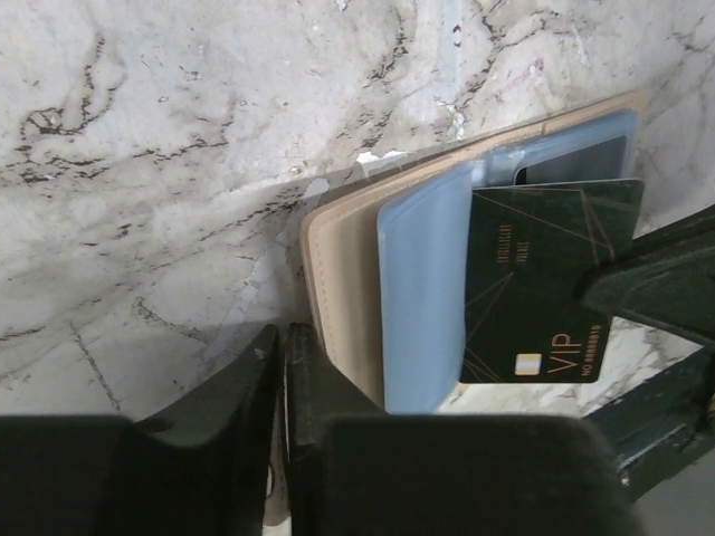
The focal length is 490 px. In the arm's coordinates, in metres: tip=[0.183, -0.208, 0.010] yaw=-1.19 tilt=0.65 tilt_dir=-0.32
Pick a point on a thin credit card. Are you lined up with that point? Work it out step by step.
Thin credit card: at (551, 229)
Going straight down, the gripper lands at: (279, 329)
Gap right in the picture ≈ 0.090 m
Gap up in the picture ≈ 0.026 m
Picture right, in the arm's axes = (cos(yaw), sin(yaw)) = (cos(-1.19), sin(-1.19)) = (0.372, -0.928)
Picture up, in the arm's axes = (-sin(yaw), cos(yaw)) = (0.928, 0.372)
Move = gap right × picture right + gap up × picture up = 0.090 × (0.372, -0.928) + 0.026 × (0.928, 0.372) = (0.058, -0.074) m
Target = tip + move = (0.183, -0.208) + (0.058, -0.074) = (0.241, -0.282) m
Distance to move = √(0.058² + (-0.074)²) = 0.094 m
Lined up (within 0.02 m)? 0.094 ≥ 0.02, so no
